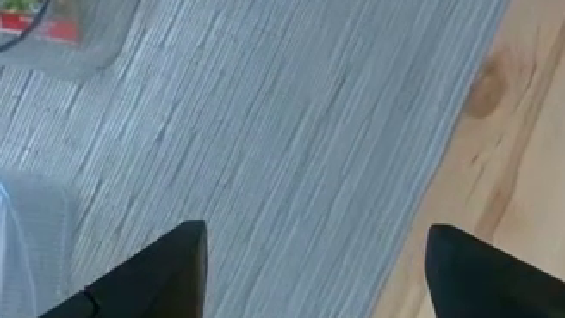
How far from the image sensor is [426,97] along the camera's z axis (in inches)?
11.82

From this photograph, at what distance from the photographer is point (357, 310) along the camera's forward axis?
29.6cm

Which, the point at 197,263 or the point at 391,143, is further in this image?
the point at 391,143

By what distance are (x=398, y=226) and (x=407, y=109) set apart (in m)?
0.06

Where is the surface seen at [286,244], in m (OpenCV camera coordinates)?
(0.002, 0.046, 0.299)

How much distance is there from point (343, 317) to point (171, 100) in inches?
5.86

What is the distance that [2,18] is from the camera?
0.30 m

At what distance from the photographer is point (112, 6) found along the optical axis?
308 millimetres

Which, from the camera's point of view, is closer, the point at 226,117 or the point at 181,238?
the point at 181,238

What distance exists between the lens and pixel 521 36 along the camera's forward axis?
0.30 metres

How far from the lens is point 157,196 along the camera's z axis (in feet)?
0.99

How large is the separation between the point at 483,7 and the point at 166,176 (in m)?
0.19

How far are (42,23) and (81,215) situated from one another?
0.360 feet

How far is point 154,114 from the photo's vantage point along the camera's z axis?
304 mm

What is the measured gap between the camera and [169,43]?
1.004 ft

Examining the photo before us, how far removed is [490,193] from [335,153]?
85mm

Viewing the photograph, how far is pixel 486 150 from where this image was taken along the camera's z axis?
0.30 m

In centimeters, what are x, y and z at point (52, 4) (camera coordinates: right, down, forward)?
(-12.7, -8.6, 30.5)

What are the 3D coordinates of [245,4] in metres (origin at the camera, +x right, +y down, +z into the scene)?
(-0.020, -0.085, 0.306)

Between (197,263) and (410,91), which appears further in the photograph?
(410,91)

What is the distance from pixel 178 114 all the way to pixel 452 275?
23.1cm
